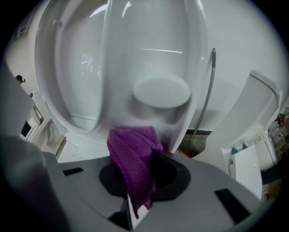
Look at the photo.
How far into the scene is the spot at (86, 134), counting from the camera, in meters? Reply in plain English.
From the lens, the spot at (86, 134) is about 0.182 meters away.
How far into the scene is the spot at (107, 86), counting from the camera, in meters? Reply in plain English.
From the lens, the spot at (107, 86) is about 0.129 meters away.
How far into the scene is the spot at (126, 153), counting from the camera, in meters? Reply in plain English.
From the lens, the spot at (126, 153) is about 0.072 meters away.
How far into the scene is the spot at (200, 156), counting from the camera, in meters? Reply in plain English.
From the lens, the spot at (200, 156) is about 0.357 meters away.
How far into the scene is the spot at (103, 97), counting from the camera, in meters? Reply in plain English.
From the lens, the spot at (103, 97) is about 0.142 meters away.
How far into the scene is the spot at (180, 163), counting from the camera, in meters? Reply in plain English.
From the lens, the spot at (180, 163) is about 0.061 meters away.
